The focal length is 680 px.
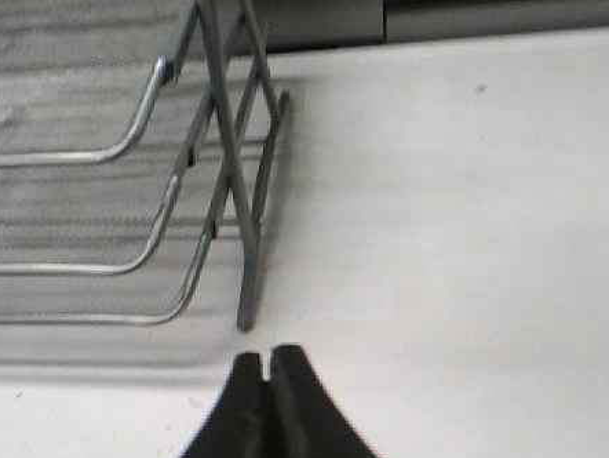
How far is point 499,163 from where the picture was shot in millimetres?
535

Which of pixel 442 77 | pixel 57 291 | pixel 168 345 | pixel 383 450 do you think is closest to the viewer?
pixel 383 450

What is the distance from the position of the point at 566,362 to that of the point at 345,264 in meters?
0.15

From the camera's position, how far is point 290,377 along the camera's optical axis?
0.329ft

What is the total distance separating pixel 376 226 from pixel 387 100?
16.2 centimetres

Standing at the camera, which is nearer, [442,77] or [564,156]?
[564,156]

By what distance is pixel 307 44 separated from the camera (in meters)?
0.69

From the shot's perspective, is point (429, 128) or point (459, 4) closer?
point (429, 128)

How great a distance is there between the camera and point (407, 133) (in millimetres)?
576

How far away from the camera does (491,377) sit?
403 millimetres

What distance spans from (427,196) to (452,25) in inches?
9.15

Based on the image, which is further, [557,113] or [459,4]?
[459,4]

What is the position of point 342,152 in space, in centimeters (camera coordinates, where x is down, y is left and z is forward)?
(-6.4, -3.2, 56.9)

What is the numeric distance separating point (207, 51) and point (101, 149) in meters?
0.11

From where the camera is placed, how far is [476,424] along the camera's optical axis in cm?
38.3

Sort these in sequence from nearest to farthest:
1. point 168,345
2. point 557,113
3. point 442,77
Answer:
point 168,345
point 557,113
point 442,77

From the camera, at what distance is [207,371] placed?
428 mm

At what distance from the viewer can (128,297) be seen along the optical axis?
0.48 m

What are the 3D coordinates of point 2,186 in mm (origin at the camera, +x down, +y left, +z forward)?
(-37, 269, 591)

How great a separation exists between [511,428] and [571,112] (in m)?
0.30

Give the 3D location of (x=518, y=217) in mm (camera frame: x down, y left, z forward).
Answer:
(-8, -151, 492)

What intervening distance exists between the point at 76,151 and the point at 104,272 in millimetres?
66

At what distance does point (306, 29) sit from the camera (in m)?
0.68
